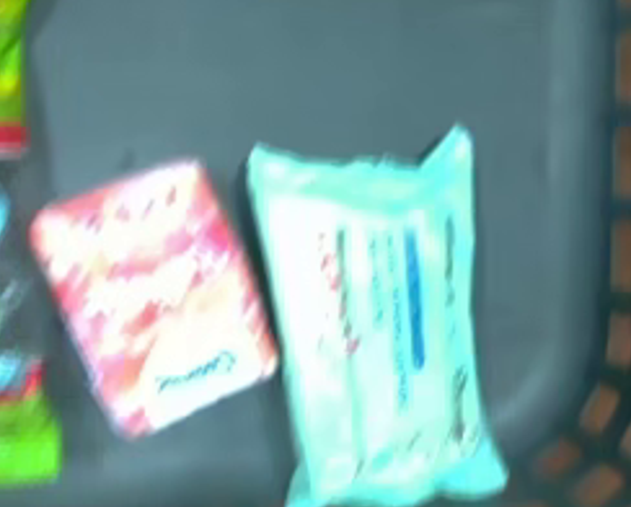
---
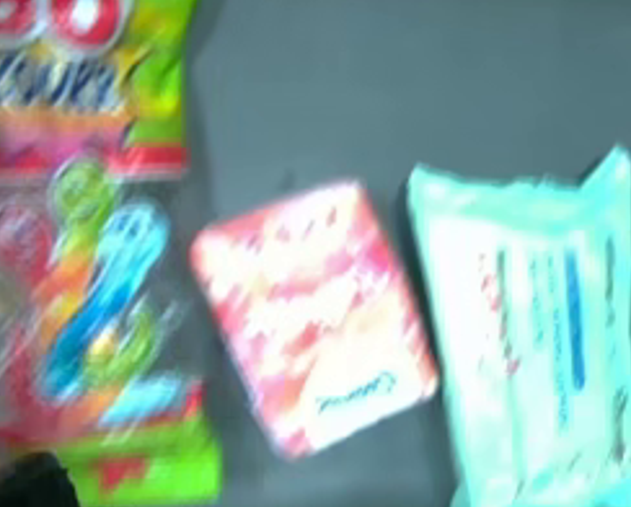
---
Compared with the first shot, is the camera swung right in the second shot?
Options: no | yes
no
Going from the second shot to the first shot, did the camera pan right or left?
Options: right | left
right
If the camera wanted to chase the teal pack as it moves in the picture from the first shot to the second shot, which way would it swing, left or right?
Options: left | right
right
